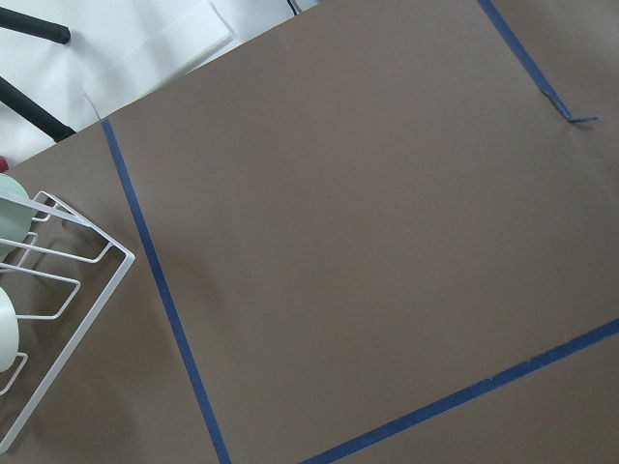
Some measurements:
Which has the lower depth value, the spot at pixel <507, 401> or the spot at pixel <323, 128>?
spot at pixel <507, 401>
Could you estimate how far the spot at pixel <106, 358> is from the camera? Answer in cm.
43.0
Which one is closer up, the spot at pixel <438, 320> or the spot at pixel <170, 162>?
spot at pixel <438, 320>
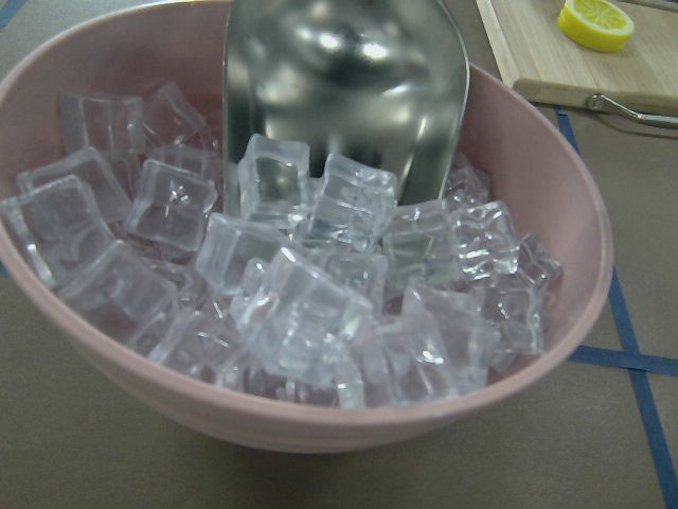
Which has the lower depth value, the spot at pixel <306, 102> or the spot at pixel <512, 379>?
spot at pixel <512, 379>
Could you estimate how far the spot at pixel <607, 197> is from the camera? Answer in cm.
32.7
Which one is closer up, the spot at pixel <502, 397> or the spot at pixel <387, 123>?
spot at pixel <502, 397>
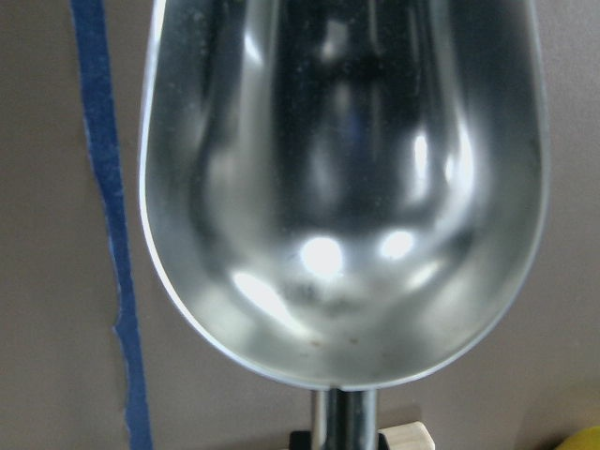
Which has the lower depth value, the spot at pixel <76, 372> or the spot at pixel <479, 437>?
spot at pixel <76, 372>
Could you estimate how far the spot at pixel <165, 115> is from the camera? Answer in cm.
14.1
Which one is closer up, the spot at pixel <44, 154> or the spot at pixel <356, 366>?
spot at pixel <356, 366>
